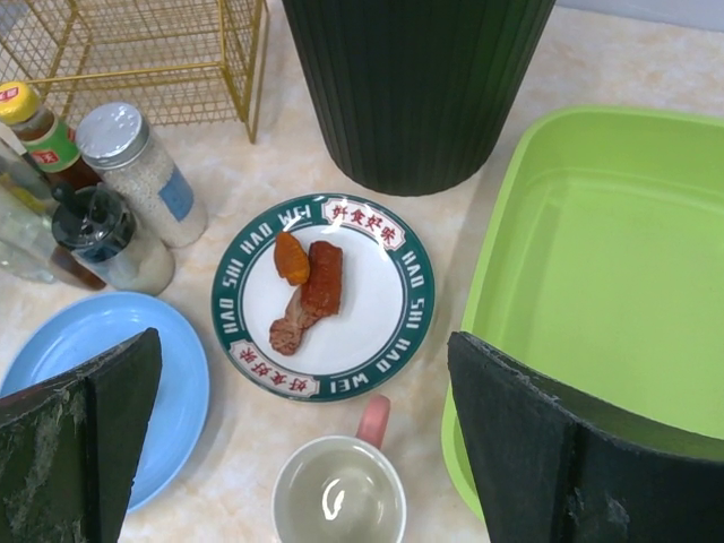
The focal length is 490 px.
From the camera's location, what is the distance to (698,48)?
55.7 cm

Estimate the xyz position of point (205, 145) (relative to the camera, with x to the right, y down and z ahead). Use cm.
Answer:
(-17.9, -14.4, 54.3)

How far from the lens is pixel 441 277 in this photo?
0.461 meters

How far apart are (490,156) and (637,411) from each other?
0.267 m

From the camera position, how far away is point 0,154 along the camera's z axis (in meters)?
0.337

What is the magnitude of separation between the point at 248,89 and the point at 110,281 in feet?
0.812

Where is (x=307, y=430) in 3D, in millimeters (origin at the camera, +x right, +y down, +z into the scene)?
(-47, 134, 408)

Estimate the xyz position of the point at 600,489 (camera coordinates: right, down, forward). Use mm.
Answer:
(35, 32, 75)

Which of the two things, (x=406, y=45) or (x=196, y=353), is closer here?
(x=406, y=45)

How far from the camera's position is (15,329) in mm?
460

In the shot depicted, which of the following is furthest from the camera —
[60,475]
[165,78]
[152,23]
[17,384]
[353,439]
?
[152,23]

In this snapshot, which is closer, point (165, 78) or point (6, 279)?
point (6, 279)

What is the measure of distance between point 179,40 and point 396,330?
1.583 feet

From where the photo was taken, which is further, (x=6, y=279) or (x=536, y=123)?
(x=6, y=279)

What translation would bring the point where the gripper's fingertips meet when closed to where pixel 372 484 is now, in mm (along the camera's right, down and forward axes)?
(25, 134, 210)

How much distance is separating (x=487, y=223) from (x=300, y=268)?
0.614 ft

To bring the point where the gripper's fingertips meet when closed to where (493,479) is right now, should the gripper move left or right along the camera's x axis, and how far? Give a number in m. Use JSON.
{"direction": "right", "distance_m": 0.048}

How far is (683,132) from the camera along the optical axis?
43.1 cm

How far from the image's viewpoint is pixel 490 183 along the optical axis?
0.501 meters

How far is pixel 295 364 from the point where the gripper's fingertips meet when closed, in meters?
0.284

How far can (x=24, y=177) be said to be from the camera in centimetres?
35.6

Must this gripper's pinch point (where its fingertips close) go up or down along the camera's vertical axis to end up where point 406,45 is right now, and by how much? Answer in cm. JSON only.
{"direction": "up", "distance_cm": 16.6}

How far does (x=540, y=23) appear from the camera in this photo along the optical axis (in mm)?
352

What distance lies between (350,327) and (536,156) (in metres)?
0.225

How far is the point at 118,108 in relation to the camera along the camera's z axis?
1.230 ft

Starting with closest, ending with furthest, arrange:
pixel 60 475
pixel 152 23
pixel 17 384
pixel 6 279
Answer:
pixel 60 475 < pixel 17 384 < pixel 6 279 < pixel 152 23

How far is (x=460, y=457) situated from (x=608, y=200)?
0.295 meters
